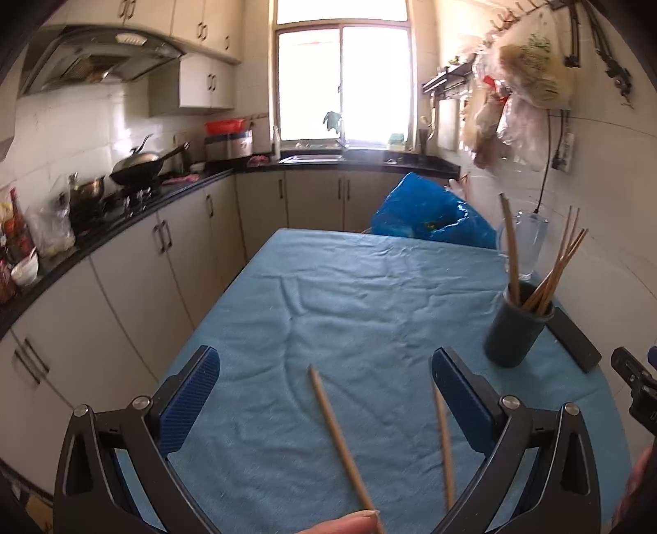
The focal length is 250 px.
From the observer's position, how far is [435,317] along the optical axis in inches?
14.69

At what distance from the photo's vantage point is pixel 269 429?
0.221 metres

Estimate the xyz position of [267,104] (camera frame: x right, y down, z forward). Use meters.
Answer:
(-0.478, -1.395, 1.688)

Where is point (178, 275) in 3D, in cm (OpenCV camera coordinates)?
(-71.9, 0.3, 107.4)

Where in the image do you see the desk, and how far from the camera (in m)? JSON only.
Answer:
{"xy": [329, 296], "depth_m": 0.422}

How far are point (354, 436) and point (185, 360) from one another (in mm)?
233

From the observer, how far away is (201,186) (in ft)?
3.835

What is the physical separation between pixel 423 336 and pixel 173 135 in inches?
79.89

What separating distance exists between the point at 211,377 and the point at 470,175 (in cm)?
143.8

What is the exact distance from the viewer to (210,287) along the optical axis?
1.405 m

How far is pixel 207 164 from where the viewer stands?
150.4cm

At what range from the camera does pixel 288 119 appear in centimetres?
185.0

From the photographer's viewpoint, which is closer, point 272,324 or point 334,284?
point 272,324

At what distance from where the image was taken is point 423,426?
0.222 metres

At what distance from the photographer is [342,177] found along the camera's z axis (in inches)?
56.68

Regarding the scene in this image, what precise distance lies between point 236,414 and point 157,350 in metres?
0.979

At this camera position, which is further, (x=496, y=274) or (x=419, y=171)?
(x=419, y=171)

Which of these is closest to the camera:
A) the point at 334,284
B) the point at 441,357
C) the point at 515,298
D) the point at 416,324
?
the point at 441,357
